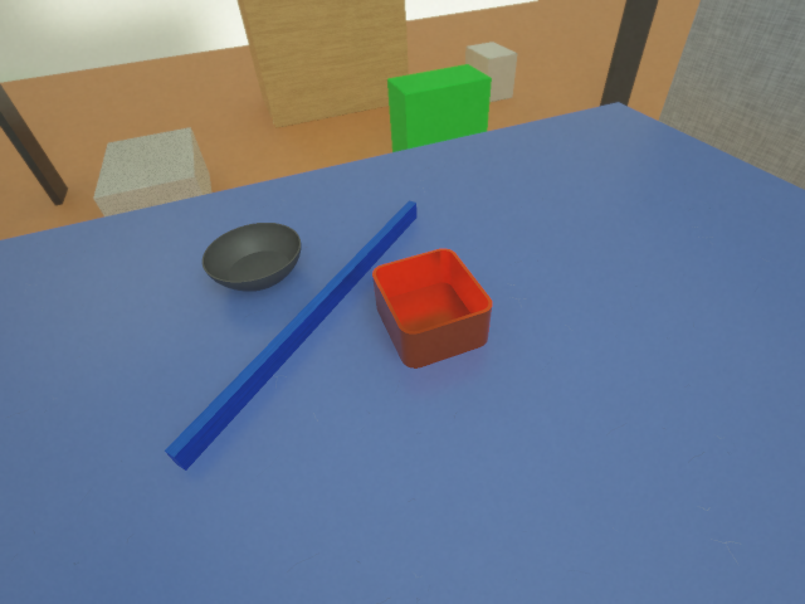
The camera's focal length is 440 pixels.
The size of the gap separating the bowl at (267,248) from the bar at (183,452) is 3.5 cm.
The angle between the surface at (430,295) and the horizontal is 0°.
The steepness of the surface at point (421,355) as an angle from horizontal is 90°.
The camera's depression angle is 44°.
